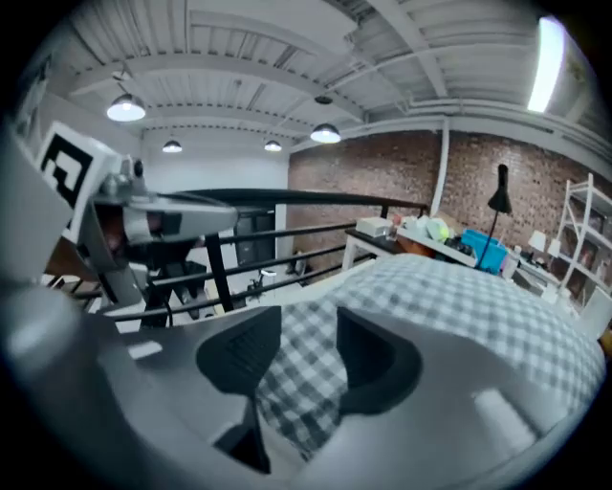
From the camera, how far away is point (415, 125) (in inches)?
75.99

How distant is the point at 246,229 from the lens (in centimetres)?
631.0

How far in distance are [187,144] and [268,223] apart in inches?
183.04

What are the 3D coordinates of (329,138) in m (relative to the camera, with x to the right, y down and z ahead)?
(0.399, -1.809, 2.294)

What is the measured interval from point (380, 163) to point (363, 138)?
2.768ft

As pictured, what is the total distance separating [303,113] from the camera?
3237mm

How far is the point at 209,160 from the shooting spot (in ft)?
14.336

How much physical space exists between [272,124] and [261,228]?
4380 mm

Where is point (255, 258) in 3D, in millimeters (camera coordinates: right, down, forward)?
(-2447, 965, 6621)

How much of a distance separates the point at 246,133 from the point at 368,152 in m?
4.652

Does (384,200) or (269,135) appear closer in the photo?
(384,200)

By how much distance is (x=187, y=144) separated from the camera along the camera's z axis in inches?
145.68

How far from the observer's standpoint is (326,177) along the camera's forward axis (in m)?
4.322

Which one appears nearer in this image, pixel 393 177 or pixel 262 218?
pixel 393 177

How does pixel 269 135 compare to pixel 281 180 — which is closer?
pixel 269 135

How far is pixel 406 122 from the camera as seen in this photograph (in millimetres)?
2013

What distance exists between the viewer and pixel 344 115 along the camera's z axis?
3048mm

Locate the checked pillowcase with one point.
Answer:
[296,374]
